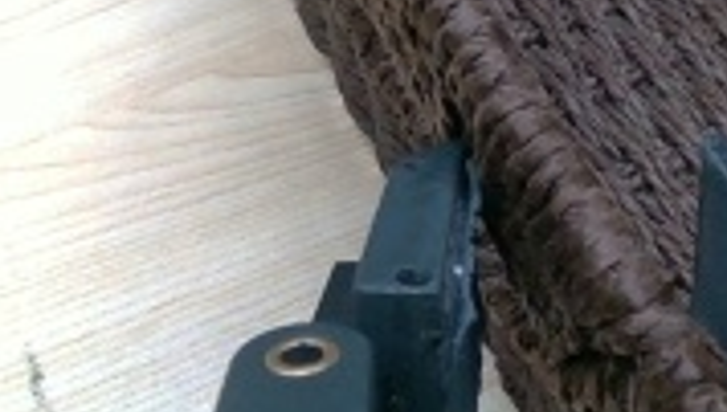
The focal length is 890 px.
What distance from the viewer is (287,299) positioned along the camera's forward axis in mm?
211

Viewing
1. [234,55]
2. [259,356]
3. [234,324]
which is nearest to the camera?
[259,356]

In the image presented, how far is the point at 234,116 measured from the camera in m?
0.241

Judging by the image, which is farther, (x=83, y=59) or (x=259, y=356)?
(x=83, y=59)

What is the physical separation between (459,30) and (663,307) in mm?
41

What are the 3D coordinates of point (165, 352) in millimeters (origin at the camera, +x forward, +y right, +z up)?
(208, -43, -33)

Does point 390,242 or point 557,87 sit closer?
point 390,242

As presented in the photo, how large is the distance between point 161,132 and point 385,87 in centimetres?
8.6

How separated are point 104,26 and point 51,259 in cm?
7.4

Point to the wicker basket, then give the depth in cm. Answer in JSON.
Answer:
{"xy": [553, 226], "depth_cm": 8.7}

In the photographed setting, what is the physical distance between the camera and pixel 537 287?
0.338ft

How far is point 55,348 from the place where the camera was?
21.3 centimetres

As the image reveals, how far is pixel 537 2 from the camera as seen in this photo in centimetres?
23.3

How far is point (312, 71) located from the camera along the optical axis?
0.245 m

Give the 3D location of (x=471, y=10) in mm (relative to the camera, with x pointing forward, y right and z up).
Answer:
(101, 13, 23)

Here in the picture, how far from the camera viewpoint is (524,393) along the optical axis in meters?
0.165

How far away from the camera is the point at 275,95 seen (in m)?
0.242

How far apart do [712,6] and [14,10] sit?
19.8 centimetres
